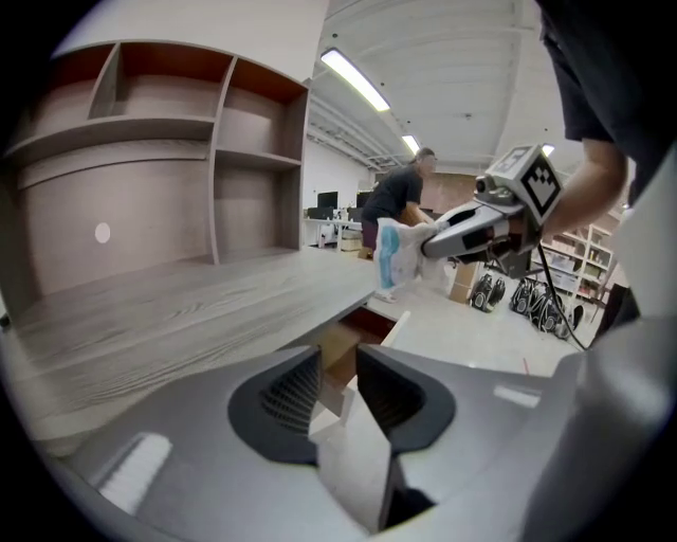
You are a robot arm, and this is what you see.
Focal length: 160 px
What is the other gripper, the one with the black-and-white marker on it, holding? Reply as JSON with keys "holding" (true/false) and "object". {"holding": true, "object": "white and blue plastic package"}
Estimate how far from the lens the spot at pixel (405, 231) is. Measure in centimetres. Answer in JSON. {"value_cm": 18.6}
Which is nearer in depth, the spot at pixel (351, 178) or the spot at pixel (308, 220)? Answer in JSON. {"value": "spot at pixel (308, 220)"}
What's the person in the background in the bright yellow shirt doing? Their shirt is dark, not yellow; they're leaning forward.
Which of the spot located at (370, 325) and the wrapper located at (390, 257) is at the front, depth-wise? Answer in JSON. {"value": "wrapper"}
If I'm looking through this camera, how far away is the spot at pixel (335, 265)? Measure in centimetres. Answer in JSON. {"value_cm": 38.7}
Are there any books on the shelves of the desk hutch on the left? No, the hutch shelves look empty.
